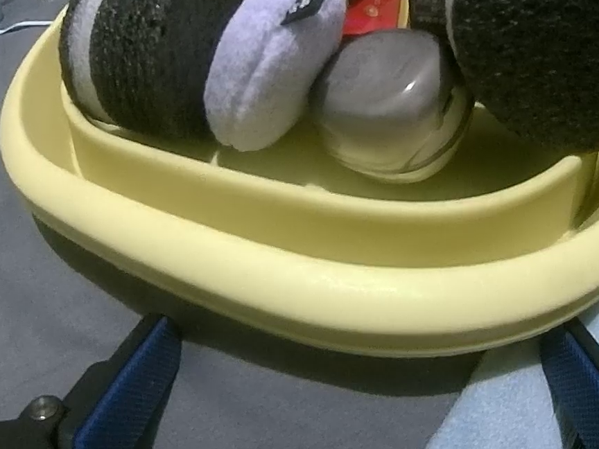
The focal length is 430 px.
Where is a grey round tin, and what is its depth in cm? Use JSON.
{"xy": [390, 101], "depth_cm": 11.1}
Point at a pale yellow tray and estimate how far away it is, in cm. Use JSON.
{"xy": [349, 295], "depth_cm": 7.4}
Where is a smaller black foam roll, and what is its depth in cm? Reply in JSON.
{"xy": [154, 39], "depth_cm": 10.1}
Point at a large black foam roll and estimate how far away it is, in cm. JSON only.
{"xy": [570, 18], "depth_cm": 8.3}
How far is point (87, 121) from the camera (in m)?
0.12
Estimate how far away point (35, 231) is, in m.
0.12
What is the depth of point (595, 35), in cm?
8.4
